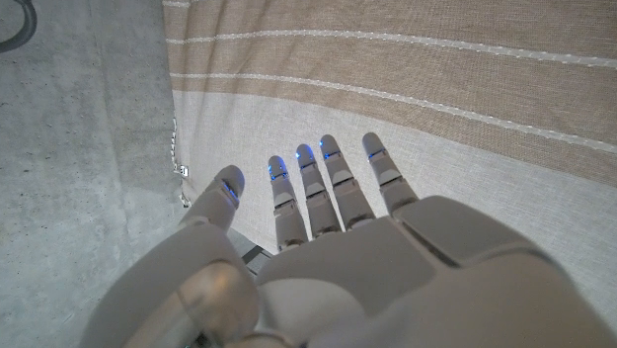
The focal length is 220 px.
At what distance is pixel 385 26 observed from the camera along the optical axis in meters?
0.495

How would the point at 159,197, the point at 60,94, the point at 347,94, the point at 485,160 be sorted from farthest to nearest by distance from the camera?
the point at 159,197, the point at 60,94, the point at 347,94, the point at 485,160

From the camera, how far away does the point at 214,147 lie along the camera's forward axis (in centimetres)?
89.3

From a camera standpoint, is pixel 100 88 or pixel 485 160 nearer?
pixel 485 160

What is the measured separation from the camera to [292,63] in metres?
0.631

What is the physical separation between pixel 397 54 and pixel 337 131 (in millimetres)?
212

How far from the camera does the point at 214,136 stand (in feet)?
2.880

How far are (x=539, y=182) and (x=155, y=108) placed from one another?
3.956 ft

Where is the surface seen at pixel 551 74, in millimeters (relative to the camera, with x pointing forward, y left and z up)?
(390, -416, 156)

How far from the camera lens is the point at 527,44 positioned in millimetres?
396

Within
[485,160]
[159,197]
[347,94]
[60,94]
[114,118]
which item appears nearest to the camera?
[485,160]

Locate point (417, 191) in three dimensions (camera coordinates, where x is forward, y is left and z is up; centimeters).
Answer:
(54.4, -26.6, -4.0)

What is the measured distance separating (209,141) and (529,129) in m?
0.952

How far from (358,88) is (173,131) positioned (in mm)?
867

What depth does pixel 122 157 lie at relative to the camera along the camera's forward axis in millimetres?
843

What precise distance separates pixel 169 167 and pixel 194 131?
0.789 feet

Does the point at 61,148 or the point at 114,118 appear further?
the point at 114,118

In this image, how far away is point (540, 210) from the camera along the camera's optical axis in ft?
1.434

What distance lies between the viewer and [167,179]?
3.388 ft

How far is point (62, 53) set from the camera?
25.34 inches

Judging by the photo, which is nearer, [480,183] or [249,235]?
[480,183]

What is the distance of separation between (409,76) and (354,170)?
0.240m

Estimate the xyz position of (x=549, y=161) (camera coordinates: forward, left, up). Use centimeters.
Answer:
(41.6, -44.4, 2.0)
